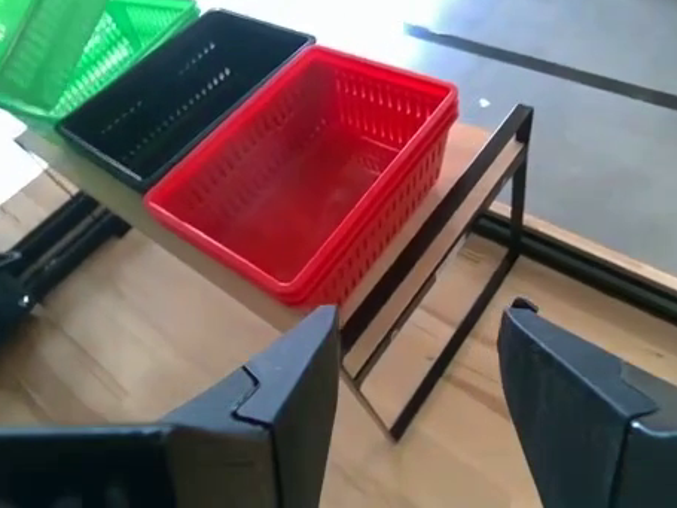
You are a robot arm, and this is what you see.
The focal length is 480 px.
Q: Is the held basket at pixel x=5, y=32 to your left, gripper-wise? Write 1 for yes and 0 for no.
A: 1
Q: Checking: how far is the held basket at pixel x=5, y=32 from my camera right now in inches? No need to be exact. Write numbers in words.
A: fourteen inches
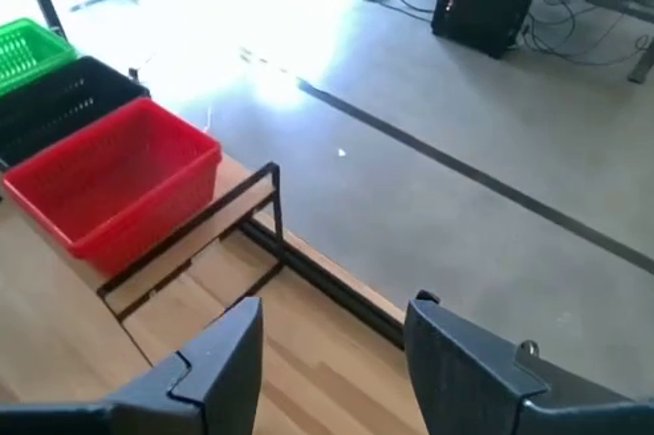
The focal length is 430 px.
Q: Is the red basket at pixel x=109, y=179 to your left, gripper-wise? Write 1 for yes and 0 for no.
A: 1
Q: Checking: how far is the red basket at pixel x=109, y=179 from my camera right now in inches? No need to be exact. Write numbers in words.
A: seventeen inches
